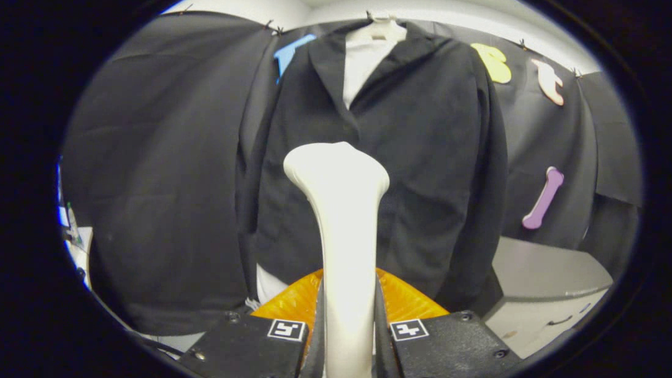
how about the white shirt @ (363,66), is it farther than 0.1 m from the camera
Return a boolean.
true
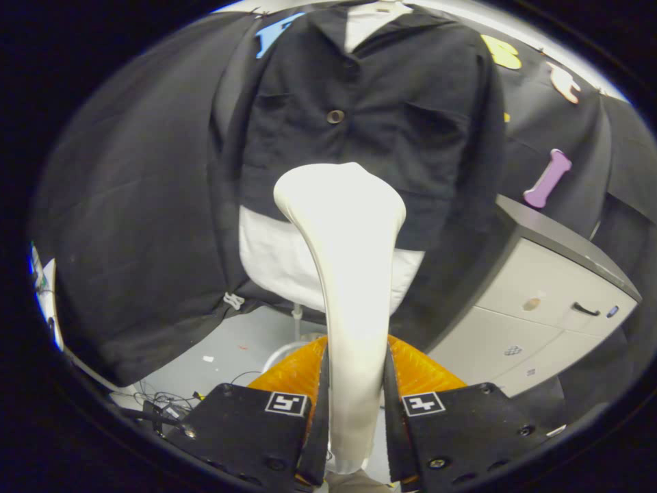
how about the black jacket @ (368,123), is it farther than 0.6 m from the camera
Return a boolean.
false
